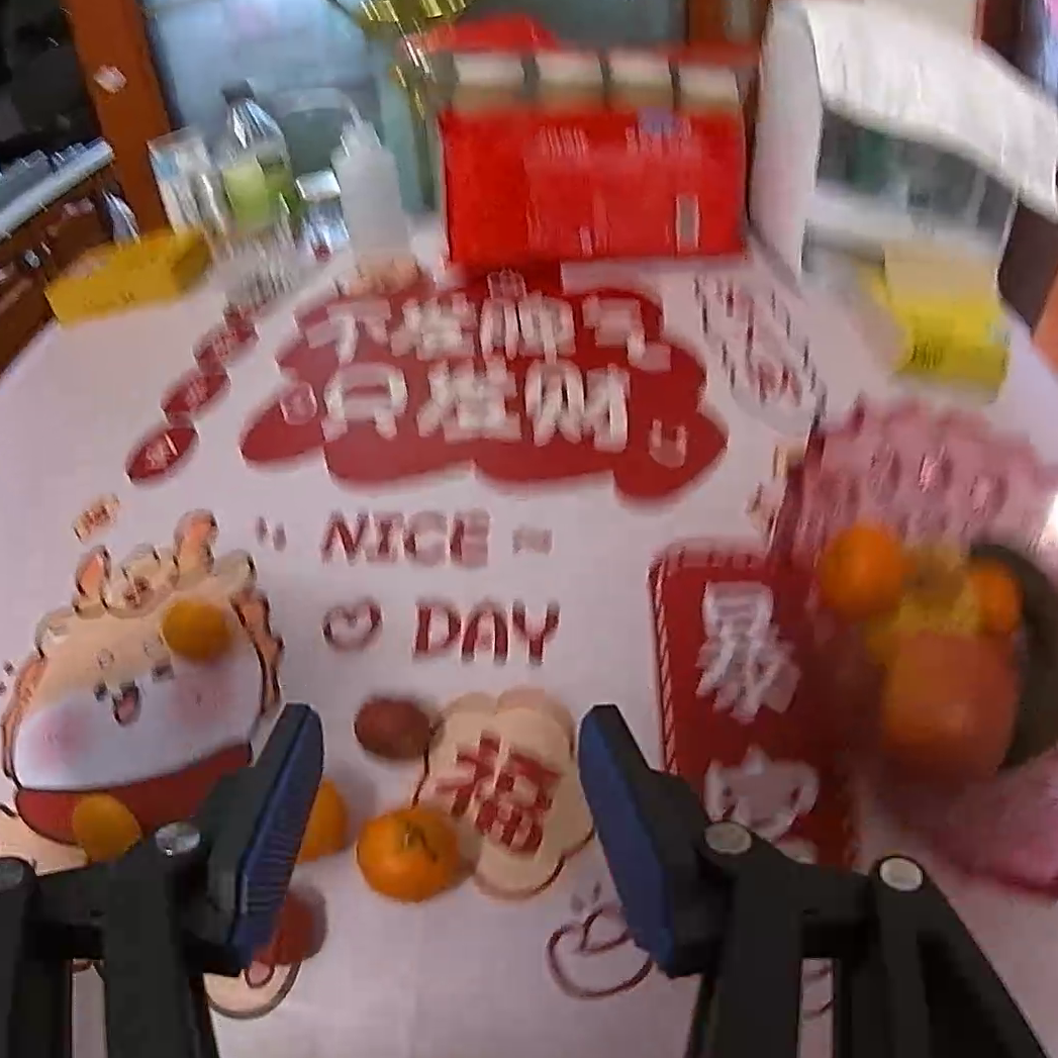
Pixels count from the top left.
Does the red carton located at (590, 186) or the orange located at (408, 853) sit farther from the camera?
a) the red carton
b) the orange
a)
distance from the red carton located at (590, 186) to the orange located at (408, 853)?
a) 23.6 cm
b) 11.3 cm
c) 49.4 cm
c)
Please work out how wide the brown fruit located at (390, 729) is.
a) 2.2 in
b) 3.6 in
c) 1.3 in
c)
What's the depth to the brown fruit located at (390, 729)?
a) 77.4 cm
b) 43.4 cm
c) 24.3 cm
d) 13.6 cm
c)
